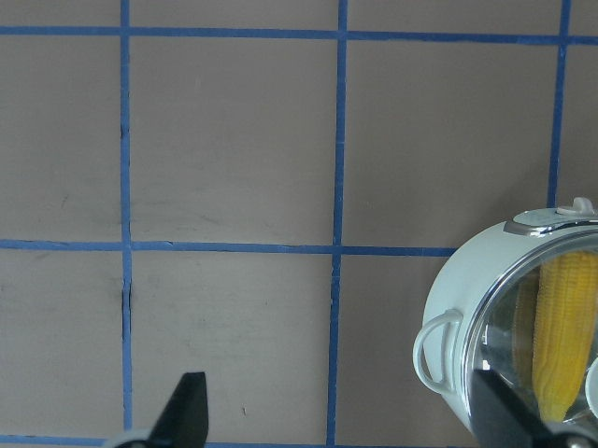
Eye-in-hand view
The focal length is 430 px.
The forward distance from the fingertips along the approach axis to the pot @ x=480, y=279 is 21.8 cm.
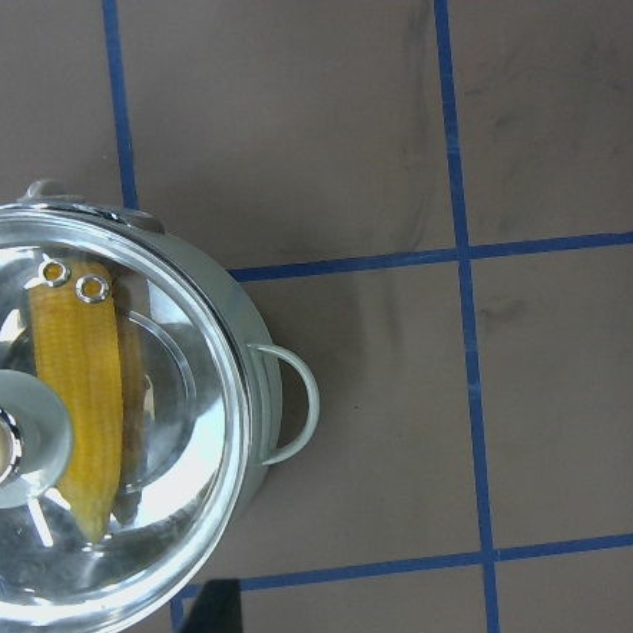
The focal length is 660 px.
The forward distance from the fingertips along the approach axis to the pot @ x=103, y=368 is 25.4 cm.
